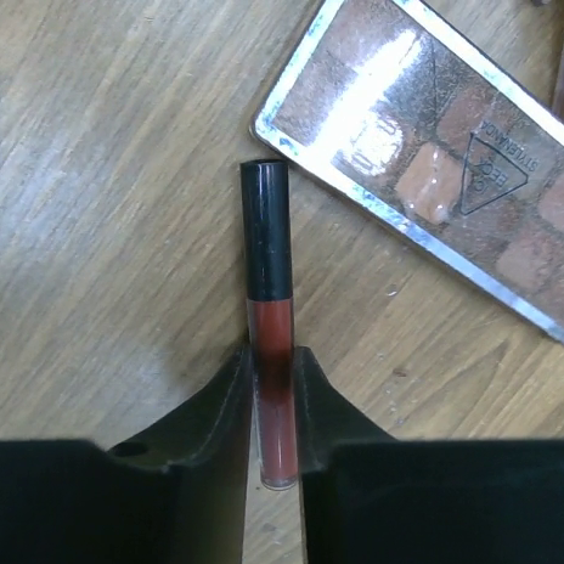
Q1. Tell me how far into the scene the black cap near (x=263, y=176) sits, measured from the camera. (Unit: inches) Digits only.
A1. 4.9

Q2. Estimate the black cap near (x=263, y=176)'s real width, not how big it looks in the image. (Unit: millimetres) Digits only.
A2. 12

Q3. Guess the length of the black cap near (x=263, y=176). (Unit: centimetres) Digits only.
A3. 3.8

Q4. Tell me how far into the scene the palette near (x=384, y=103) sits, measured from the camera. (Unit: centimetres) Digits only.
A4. 12.8

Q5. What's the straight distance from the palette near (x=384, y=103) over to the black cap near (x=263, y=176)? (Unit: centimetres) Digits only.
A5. 3.8

